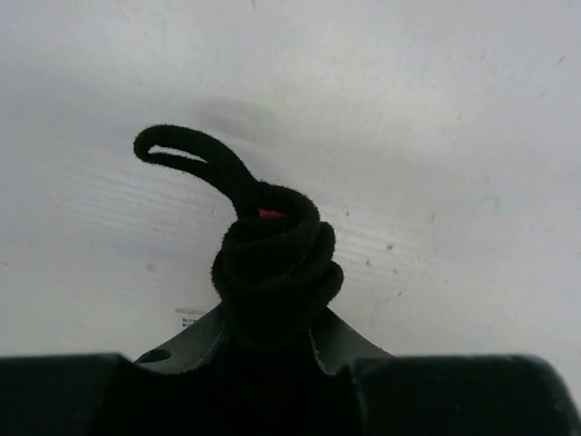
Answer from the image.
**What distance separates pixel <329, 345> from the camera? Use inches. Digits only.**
3.0

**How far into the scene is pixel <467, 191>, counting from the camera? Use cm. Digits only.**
21.0

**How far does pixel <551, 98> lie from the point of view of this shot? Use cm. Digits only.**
20.0

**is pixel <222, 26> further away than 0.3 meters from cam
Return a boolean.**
False

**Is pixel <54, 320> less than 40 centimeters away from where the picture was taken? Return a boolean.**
True

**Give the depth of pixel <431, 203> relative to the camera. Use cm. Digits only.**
21.0

